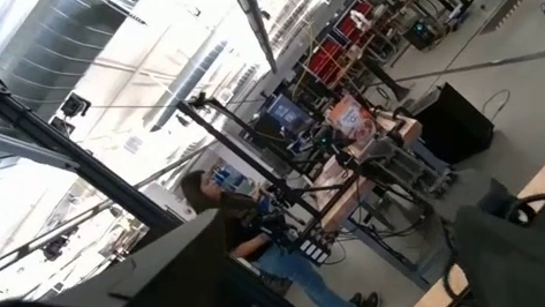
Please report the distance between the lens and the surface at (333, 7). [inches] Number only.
194.9

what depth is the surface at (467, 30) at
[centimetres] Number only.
479.3

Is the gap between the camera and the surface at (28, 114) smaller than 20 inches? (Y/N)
N

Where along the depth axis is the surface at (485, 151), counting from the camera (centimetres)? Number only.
267.7

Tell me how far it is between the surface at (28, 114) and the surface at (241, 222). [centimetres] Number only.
165.0

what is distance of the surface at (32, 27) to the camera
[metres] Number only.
2.208

